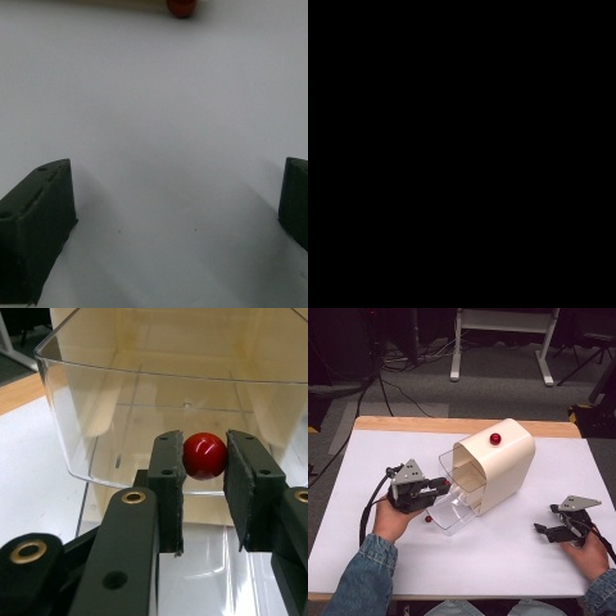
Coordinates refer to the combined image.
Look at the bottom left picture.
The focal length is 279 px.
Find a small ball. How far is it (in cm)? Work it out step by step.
Position in the image: (204, 456)
Opposite edges: (205, 433), (205, 479)
Size in pixels = 479 − 433 = 46 px
True size ≈ 1.7 cm
Depth = focal length × true size / size in pixels = 279 × 1.7 / 46 = 10.3 cm
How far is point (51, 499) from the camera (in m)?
0.252
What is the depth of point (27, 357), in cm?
164.1
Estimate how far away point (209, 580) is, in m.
0.211
